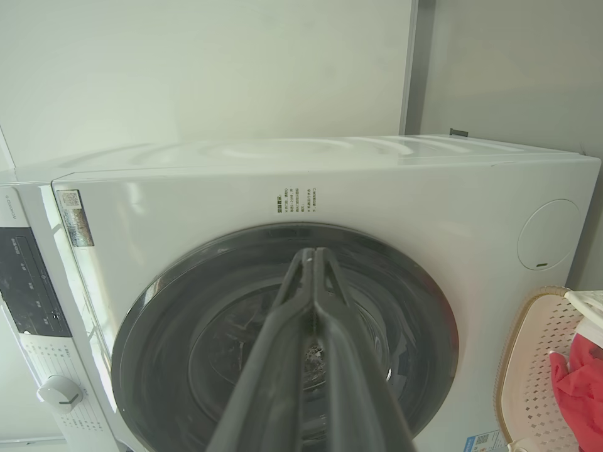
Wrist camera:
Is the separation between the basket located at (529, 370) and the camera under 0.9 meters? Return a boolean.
True
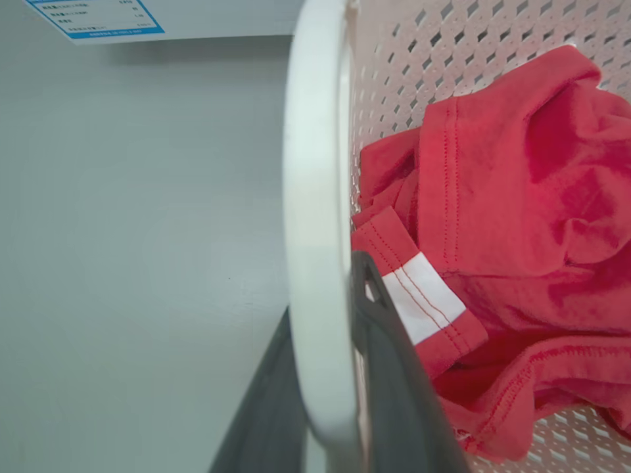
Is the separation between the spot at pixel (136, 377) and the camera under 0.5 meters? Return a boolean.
True
